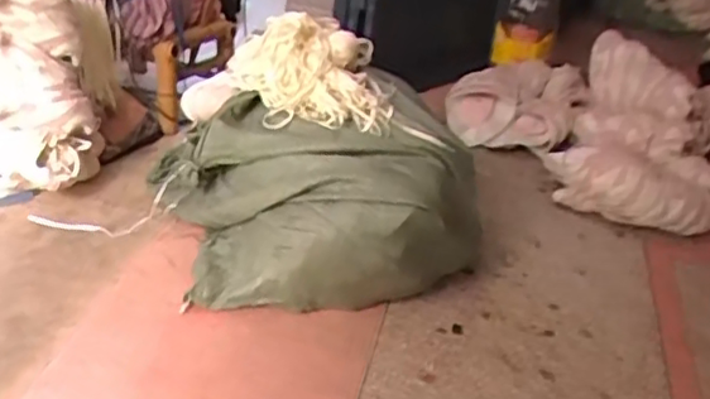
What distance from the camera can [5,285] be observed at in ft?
4.62

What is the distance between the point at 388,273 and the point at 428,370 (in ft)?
0.62

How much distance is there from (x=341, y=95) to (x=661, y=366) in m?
0.80

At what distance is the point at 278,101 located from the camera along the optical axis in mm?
1477

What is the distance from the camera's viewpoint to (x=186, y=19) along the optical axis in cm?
193.5

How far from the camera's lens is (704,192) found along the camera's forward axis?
6.073 feet

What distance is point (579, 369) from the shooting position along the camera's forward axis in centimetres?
136.3

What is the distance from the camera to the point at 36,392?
116.3cm

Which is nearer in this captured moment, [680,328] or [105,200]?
[680,328]

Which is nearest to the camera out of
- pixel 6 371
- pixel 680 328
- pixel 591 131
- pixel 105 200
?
pixel 6 371

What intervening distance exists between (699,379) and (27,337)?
1226 millimetres

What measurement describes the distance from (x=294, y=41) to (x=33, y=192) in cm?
68.7

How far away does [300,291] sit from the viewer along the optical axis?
53.40 inches

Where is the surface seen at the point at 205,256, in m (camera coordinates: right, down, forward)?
(-0.290, 0.111, 1.415)

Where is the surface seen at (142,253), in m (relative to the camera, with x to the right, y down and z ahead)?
(-0.431, 0.109, 1.481)

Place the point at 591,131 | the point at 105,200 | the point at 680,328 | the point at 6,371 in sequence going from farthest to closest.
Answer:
1. the point at 591,131
2. the point at 105,200
3. the point at 680,328
4. the point at 6,371

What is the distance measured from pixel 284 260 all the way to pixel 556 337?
1.817 feet

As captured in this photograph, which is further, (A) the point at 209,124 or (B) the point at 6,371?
(A) the point at 209,124

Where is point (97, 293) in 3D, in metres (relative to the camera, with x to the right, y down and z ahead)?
(-0.495, 0.181, 1.410)

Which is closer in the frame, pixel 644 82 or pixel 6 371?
pixel 6 371

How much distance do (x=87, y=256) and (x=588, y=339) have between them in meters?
1.02

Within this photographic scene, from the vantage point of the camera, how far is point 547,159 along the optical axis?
207.2 centimetres

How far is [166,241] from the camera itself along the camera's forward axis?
4.987 feet
